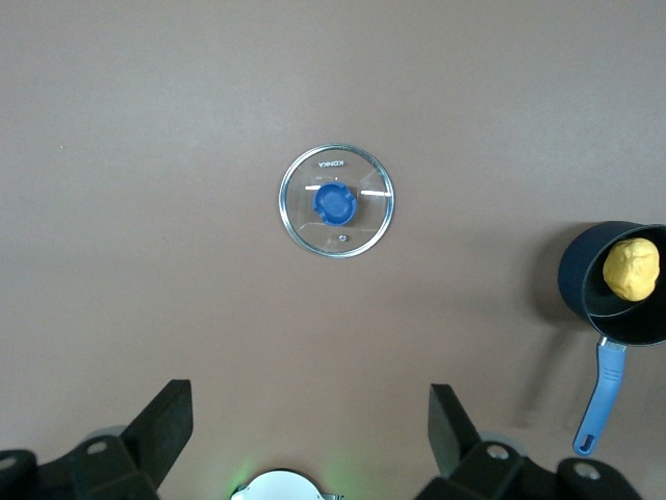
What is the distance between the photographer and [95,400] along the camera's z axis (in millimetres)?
706

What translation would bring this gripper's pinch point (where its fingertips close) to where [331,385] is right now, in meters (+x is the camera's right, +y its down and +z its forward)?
(0.002, 0.159, 0.514)

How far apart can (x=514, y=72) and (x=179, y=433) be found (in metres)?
0.616

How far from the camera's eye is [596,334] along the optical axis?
0.639 meters

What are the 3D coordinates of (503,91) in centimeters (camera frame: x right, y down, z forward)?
(23.9, -23.3, 57.3)

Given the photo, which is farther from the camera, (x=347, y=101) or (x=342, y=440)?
(x=342, y=440)

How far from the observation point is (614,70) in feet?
1.839

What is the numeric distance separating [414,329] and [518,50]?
0.437 metres

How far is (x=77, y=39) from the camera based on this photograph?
0.584 meters

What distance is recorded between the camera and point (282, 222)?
2.054ft

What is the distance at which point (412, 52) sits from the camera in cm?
56.8

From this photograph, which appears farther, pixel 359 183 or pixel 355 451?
pixel 355 451

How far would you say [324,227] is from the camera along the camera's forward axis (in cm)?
62.4

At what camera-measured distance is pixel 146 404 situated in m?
0.703

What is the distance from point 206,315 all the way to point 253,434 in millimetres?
231

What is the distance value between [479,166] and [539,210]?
11.5 cm

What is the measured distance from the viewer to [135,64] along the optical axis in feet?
1.928

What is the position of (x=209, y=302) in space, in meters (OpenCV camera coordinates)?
(-0.207, 0.079, 0.658)

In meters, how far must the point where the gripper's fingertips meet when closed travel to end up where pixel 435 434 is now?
0.051

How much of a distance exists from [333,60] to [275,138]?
138mm

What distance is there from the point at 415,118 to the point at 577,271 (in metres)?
0.315

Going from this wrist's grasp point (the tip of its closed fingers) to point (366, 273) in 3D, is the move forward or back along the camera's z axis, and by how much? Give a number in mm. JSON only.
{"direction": "forward", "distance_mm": 472}

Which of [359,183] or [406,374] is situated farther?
[406,374]

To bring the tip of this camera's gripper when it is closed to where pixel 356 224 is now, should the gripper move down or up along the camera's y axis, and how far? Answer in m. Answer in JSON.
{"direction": "up", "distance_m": 0.108}

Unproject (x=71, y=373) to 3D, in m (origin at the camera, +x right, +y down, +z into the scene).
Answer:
(-0.462, 0.207, 0.697)
